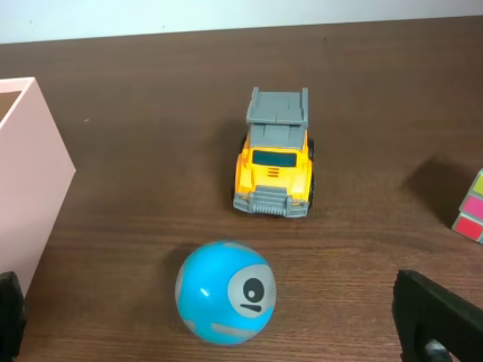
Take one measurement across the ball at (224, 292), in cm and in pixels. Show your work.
True size ≈ 5.8 cm
Edge pixels: (175, 292), (276, 292)
Apparent size = 276 - 175 = 101 px
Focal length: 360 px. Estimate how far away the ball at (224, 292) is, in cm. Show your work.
Distance from the camera = focal length * true size / apparent size = 360 * 5.8 / 101 = 20.7 cm
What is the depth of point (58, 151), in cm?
32.7
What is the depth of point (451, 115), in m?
0.374
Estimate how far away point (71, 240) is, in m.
0.296
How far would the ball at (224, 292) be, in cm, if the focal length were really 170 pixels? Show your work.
Distance from the camera = focal length * true size / apparent size = 170 * 5.8 / 101 = 9.8 cm
